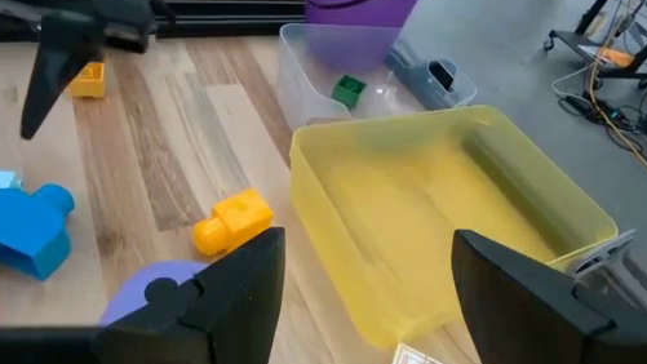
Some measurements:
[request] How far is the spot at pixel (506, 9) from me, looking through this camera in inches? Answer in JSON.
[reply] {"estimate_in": 135.9}
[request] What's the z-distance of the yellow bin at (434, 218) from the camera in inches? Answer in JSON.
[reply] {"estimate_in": 16.4}
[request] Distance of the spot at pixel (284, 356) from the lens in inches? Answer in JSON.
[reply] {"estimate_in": 11.5}
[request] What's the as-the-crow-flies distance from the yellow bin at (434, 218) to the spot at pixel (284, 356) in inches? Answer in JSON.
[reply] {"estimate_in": 8.0}
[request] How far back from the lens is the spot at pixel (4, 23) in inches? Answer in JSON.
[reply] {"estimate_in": 17.1}
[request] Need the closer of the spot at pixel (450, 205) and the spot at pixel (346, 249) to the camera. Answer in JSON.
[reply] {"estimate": "spot at pixel (346, 249)"}
